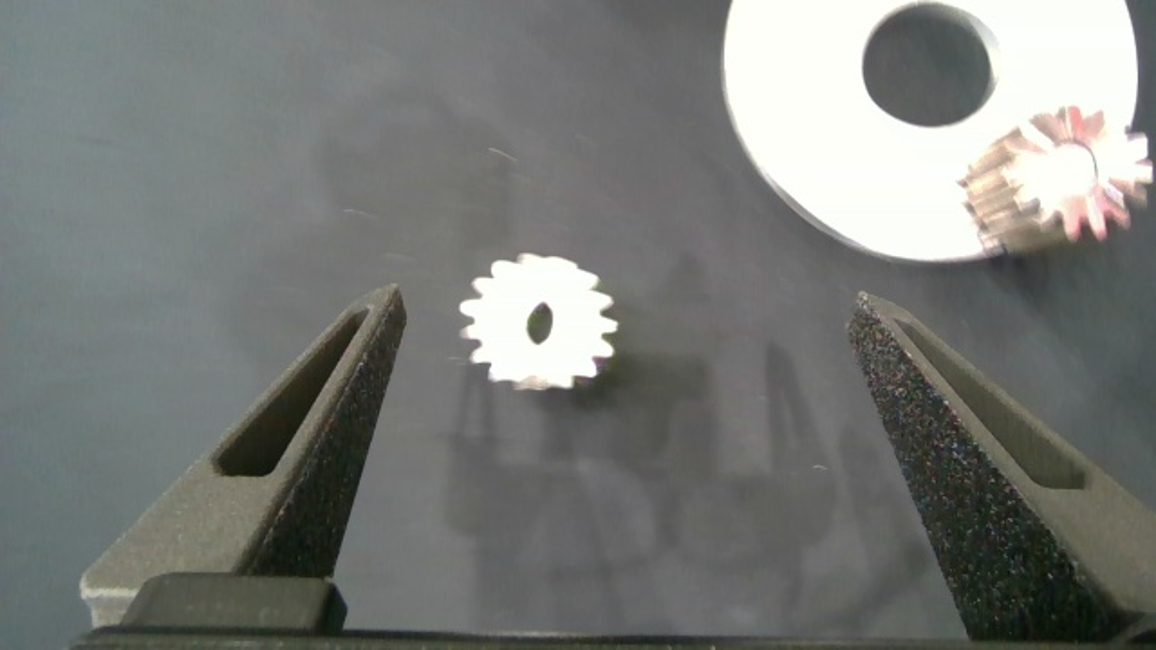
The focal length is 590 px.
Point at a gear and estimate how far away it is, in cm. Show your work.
Pixel: (531, 282)
Edges: (474, 321), (615, 321)
Size in the image = 615 - 474 = 141 px
Physical size ≈ 4.4 cm
Depth = focal length · physical size / size in the image = 590 · 4.4 / 141 = 18.4 cm
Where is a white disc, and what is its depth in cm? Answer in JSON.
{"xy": [864, 170], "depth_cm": 20.1}
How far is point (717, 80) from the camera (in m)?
0.210
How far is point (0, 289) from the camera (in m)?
0.207
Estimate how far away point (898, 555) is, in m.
0.196
